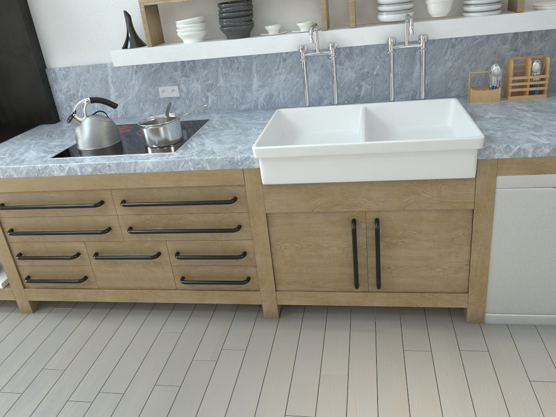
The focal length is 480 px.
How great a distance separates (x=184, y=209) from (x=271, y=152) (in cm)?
59

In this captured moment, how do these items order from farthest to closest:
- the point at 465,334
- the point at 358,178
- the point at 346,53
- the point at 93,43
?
the point at 93,43, the point at 346,53, the point at 465,334, the point at 358,178

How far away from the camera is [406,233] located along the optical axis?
234cm

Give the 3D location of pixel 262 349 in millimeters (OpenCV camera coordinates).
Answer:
(-79, 796, 2457)

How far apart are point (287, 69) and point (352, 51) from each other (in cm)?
41

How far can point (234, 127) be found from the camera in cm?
278

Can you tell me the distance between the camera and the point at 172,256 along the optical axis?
2623 millimetres

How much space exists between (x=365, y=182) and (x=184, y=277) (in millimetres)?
1141

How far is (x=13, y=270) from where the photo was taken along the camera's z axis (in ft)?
9.33

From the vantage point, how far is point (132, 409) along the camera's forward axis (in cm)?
219

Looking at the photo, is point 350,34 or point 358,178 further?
point 350,34

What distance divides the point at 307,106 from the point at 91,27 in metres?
1.53

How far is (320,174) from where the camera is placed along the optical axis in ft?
7.37

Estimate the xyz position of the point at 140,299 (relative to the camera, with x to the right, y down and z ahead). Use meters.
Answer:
(-0.79, 0.61, 2.78)

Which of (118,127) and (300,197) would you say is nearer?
(300,197)

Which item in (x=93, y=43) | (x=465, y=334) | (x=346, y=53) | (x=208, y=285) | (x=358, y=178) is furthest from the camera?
(x=93, y=43)

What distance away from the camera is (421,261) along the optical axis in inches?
94.1

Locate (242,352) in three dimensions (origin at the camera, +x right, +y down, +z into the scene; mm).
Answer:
(-181, 809, 2456)

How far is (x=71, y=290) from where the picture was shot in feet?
9.29

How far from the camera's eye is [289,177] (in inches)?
89.8

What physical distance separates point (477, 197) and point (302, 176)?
806 mm

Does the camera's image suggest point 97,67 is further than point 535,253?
Yes

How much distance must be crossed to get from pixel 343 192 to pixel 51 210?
5.21ft
